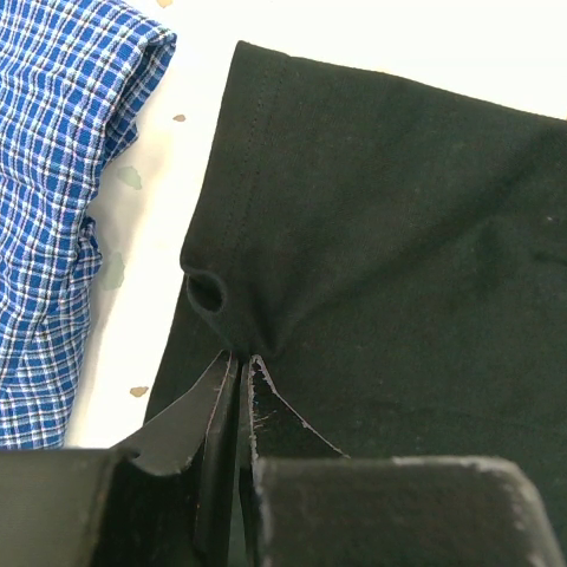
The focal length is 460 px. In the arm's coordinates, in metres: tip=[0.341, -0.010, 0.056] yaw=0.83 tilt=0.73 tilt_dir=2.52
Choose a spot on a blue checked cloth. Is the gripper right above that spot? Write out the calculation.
Blue checked cloth: at (11, 97)
Going straight down, the gripper lands at: (255, 335)
Gap right in the image ≈ -0.075 m
Gap up in the image ≈ 0.085 m
Image right, in the arm's axes = (cos(yaw), sin(yaw)) = (cos(0.83), sin(0.83)) = (0.675, 0.738)
Image up, in the arm's axes = (-sin(yaw), cos(yaw)) = (-0.738, 0.675)
Move = gap right × image right + gap up × image up = -0.075 × (0.675, 0.738) + 0.085 × (-0.738, 0.675) = (-0.113, 0.002) m
New position = tip + move = (0.341, -0.010) + (-0.113, 0.002) = (0.228, -0.008) m
Distance to move = √((-0.113)² + 0.002²) = 0.113 m
Lined up (within 0.02 m)? 0.113 ≥ 0.02, so no
